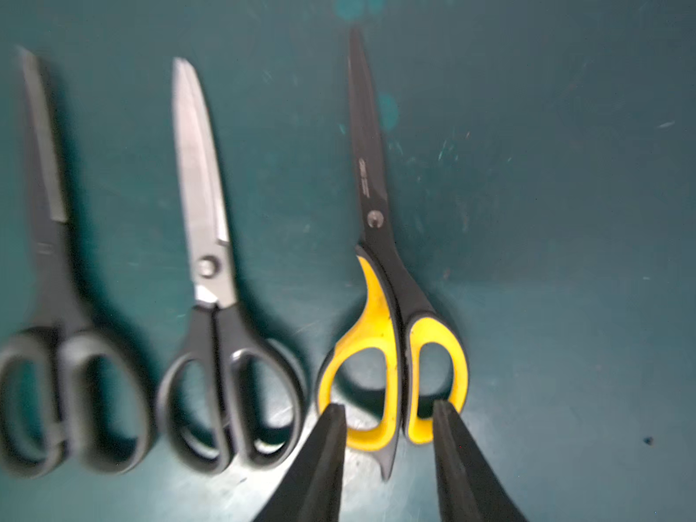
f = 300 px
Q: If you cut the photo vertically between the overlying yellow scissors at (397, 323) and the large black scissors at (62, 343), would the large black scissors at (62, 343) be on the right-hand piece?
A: no
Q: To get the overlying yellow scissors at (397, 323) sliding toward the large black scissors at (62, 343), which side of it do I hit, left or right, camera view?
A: right
